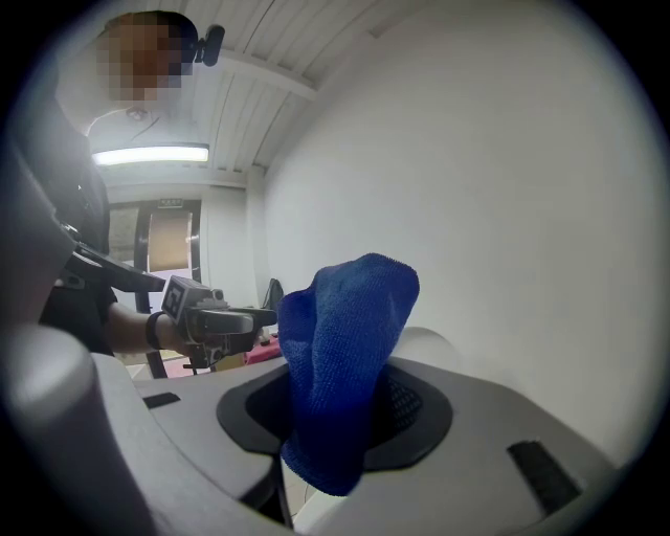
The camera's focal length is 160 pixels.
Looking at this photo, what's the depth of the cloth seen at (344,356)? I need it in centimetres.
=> Around 6.7 centimetres.
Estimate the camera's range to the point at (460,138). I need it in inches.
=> Its depth is about 12.5 inches.
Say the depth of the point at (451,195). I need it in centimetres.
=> About 36.2 centimetres.
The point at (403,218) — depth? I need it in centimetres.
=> The point at (403,218) sits about 47.8 centimetres away.
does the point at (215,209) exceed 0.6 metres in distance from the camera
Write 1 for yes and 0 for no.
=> 1
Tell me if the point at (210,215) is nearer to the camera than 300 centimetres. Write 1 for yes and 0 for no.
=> 1
